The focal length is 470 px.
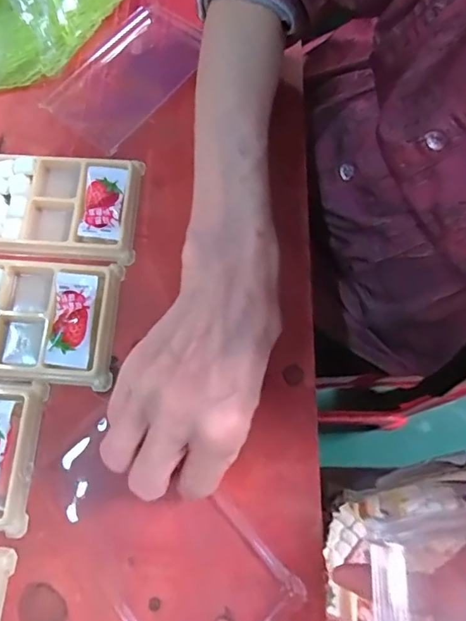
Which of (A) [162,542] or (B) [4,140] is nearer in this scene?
(A) [162,542]

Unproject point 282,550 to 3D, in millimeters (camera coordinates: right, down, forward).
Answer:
(22, 121, 281)

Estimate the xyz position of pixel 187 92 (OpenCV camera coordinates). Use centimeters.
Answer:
(-3.5, -16.8, 33.6)

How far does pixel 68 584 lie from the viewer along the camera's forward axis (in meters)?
0.270

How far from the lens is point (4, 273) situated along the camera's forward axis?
0.960 ft

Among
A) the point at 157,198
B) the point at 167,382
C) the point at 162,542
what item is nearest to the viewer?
the point at 167,382

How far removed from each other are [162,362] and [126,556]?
116 millimetres

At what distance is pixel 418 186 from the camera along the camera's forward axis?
317 mm

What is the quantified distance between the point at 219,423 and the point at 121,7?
1.165 ft

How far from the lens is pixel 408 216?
0.353m

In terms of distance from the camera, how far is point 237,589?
276mm

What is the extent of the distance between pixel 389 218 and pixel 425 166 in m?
0.058

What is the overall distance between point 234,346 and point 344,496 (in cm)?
17.3

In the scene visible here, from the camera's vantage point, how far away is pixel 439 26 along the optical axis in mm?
243

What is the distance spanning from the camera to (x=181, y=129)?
1.073ft

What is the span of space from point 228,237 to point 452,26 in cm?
15.7

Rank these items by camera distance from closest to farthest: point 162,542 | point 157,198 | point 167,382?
1. point 167,382
2. point 162,542
3. point 157,198

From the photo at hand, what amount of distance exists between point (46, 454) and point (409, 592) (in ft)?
0.647

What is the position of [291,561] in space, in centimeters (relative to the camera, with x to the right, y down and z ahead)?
(2.6, 12.5, 27.8)

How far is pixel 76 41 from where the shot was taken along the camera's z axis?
0.341 m

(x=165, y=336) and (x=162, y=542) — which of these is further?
(x=162, y=542)

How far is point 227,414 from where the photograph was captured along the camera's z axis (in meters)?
0.224
